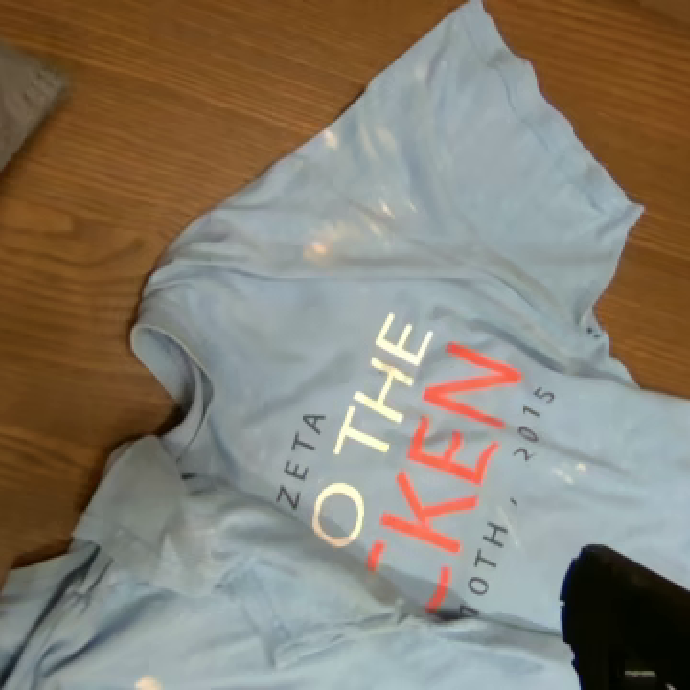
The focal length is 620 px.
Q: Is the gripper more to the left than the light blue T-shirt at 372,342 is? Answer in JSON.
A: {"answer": true}
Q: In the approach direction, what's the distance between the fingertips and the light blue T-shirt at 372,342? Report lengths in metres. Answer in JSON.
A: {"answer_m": 0.273}
